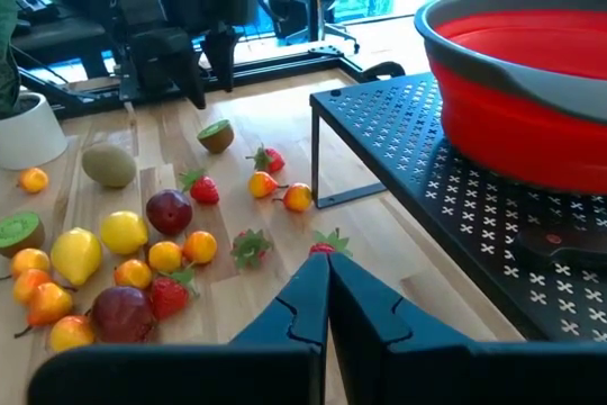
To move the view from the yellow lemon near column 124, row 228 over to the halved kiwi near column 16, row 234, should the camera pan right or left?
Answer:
left
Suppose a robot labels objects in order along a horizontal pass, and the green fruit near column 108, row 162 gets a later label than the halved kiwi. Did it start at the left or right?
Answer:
left
